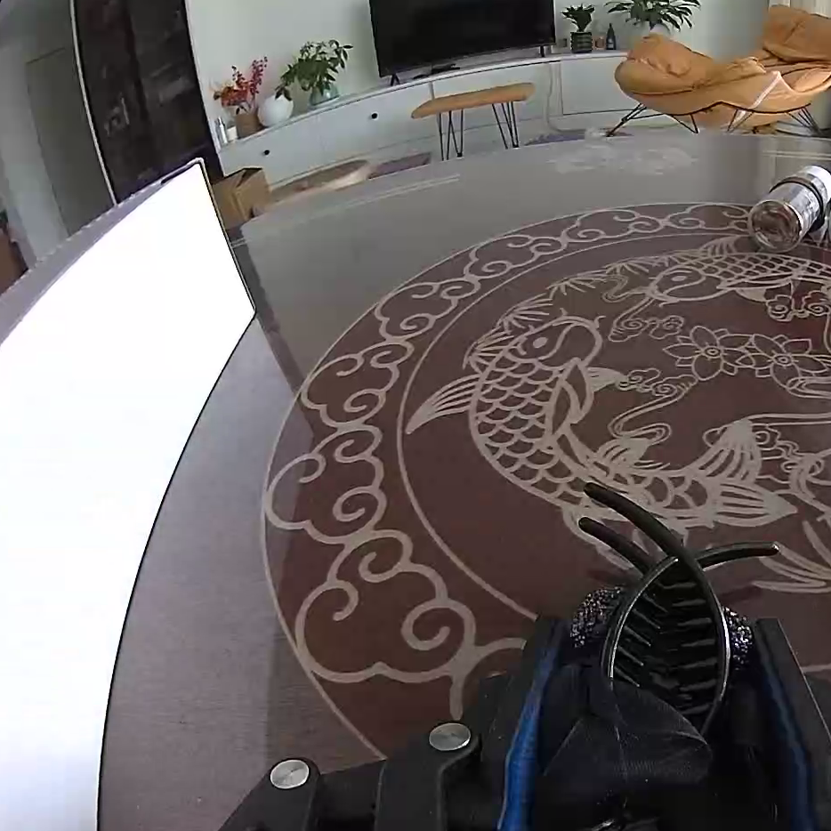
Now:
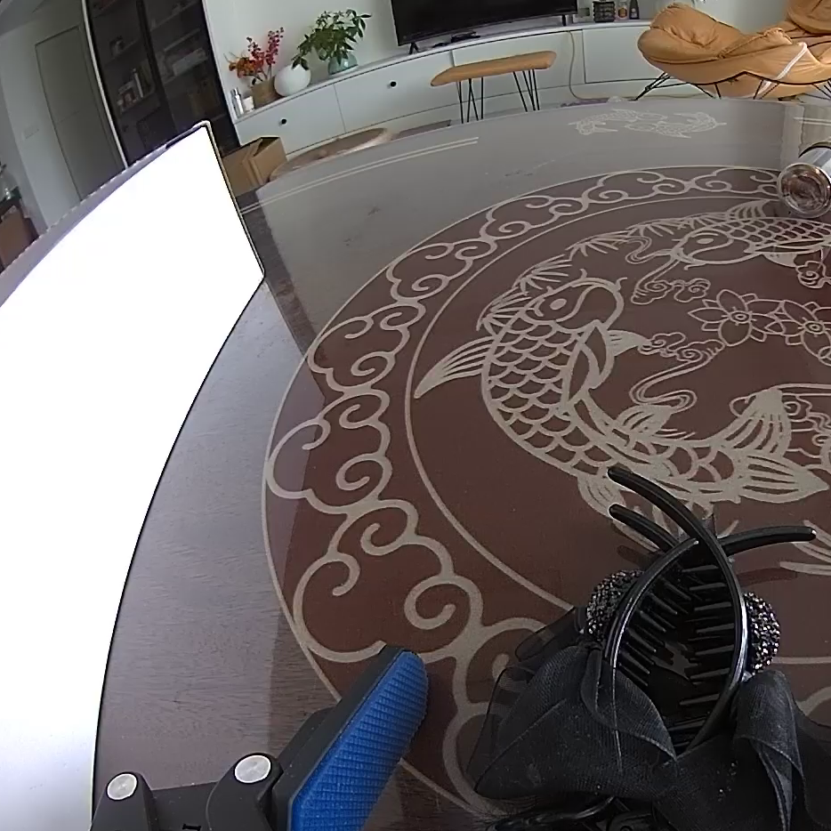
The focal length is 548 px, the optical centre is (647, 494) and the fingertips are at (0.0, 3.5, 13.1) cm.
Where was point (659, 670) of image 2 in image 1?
[648, 684]
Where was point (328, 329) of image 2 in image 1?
[320, 366]
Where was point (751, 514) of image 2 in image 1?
[724, 538]
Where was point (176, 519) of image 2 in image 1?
[177, 550]
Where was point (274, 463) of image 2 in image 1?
[272, 496]
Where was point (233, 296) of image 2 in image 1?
[228, 333]
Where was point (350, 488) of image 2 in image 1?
[346, 520]
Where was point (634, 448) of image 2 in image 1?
[614, 479]
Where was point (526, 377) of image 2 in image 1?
[511, 413]
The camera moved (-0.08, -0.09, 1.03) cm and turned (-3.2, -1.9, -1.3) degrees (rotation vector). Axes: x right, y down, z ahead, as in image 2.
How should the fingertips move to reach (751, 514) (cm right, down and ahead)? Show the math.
Match in image 1: (724, 538)
Lens distortion: small
Without the rotation = (724, 538) rotated by (3.2, 1.9, 1.3) degrees = (742, 509)
Shift in x = 742 - 751 = -9 px, too small to triangulate
Depth by eye ≈ 13.7 cm
Right of the camera = (x - centre x) · depth / focal length = (751 - 647) · 13.7 / 548 = 2.6 cm
Down from the camera = (y - centre y) · depth / focal length = (514 - 494) · 13.7 / 548 = 0.5 cm
From the fingertips = (right, down, depth) - fingertips = (2.6, 0.5, 13.7) - (0.0, 3.5, 13.1) = (2.6, -3.0, 0.6) cm
If I closed now, would that point be between the fingertips? no
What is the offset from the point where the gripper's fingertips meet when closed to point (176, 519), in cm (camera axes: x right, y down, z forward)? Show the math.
Match in image 1: (177, 550)
Lens distortion: significant, but it mostly cancels in the depth
Without the rotation = (177, 550) rotated by (3.2, 1.9, 1.3) degrees = (208, 508)
Shift in x = 208 - 176 = 32 px
Pixels from centre = 208 - 647 = -439 px
Depth = (focal length · move right - pixels from centre · move ahead) / shift = (548 · (-0.08) - (-439) · 1.03) / 32 = (-43.84 - (-452.17)) / 32 = 408.33 / 32 = 12.8 cm
Right of the camera ≈ -15.2 cm
Down from the camera ≈ 0.8 cm
From the fingertips = (right, down, depth) - fingertips = (-15.2, 0.8, 12.8) - (0.0, 3.5, 13.1) = (-15.2, -2.7, -0.3) cm
If I closed now, would that point be between the fingertips? no
